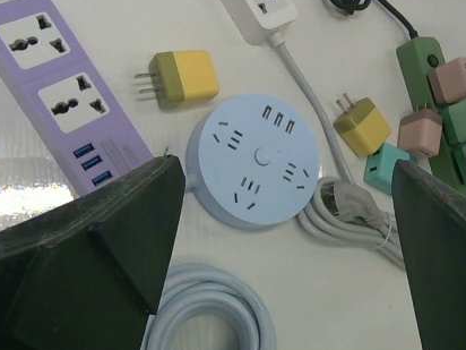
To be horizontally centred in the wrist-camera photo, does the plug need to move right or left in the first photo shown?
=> Left
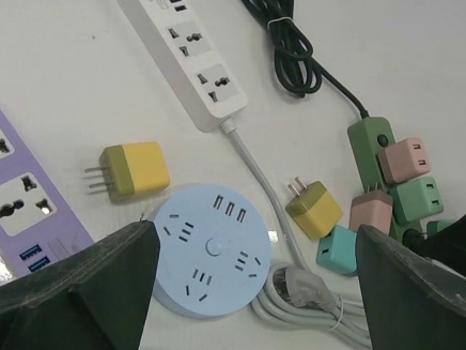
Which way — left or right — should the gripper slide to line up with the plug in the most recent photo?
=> Right
